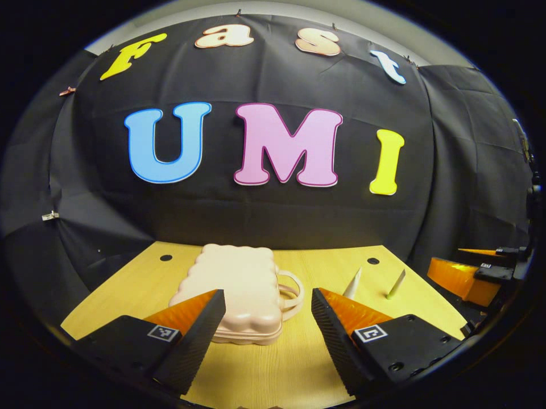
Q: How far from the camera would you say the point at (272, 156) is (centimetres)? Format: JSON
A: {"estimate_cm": 57.4}
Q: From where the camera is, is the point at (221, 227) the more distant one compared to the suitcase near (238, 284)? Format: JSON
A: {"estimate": true}
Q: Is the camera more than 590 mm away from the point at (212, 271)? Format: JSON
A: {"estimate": false}
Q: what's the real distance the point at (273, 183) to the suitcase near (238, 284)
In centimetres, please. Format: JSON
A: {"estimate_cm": 39.0}
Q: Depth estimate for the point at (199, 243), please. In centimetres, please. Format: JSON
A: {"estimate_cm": 69.5}
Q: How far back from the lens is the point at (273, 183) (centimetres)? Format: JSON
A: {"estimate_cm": 61.4}
